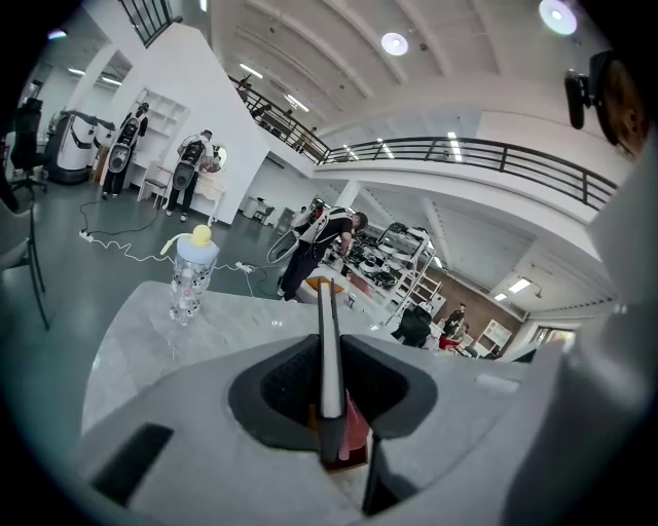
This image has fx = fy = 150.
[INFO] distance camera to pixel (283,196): 5.667 metres.
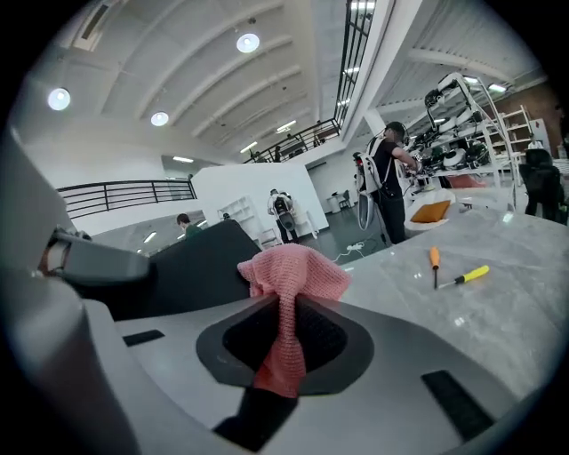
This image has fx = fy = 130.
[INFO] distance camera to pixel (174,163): 4.549 metres.
